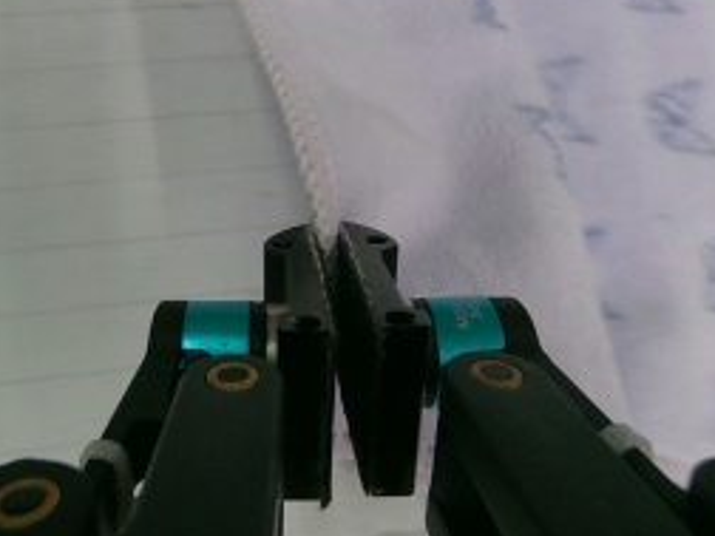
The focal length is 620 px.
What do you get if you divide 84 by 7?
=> Dividing 84 by 7 gives 12.
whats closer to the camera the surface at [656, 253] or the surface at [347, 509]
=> The surface at [347, 509] is nearer the lens.
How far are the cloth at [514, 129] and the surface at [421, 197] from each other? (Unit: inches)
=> About 1.6 in apart.
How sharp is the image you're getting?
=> Rather soft and slightly blurry.
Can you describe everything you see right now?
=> My black gripper with teal bands is in the foreground, its two jaws close together around the edge of a piece of pale fabric. The fabric is whitish with a lavender tint, has blue markings on the right, and has a white corded or braided edge. To the left is a pale surface with thin, roughly parallel lines across it.
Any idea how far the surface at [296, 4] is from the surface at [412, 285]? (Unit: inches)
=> 3.9 in
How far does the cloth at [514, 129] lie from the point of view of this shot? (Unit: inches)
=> Estimated at 8.3 in.
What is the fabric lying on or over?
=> The fabric is over a pale surface marked with thin lines.
